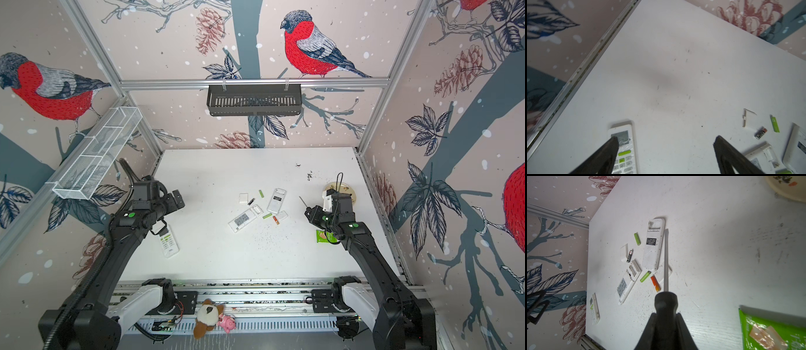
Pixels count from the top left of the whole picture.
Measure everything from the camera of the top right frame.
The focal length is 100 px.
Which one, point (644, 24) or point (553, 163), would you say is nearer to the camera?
point (553, 163)

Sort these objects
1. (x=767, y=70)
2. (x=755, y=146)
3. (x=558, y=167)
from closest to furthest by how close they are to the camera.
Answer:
(x=558, y=167), (x=755, y=146), (x=767, y=70)

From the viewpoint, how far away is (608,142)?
0.270ft

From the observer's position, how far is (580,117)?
23.9 centimetres

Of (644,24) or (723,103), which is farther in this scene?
(644,24)

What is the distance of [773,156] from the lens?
0.286 meters

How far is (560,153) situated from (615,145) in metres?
0.237

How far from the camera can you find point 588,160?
66 millimetres

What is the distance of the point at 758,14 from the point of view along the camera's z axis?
1.236ft

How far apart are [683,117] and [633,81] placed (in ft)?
0.567

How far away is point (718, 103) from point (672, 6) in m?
0.391

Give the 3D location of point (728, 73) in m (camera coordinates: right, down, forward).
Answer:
(0.221, -0.036, 0.345)

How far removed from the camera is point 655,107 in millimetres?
273

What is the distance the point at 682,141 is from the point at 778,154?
29.6 centimetres

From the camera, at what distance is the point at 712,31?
1.283ft

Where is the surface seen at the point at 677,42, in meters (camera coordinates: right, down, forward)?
(0.040, -0.142, 0.349)

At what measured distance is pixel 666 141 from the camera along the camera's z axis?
253 mm
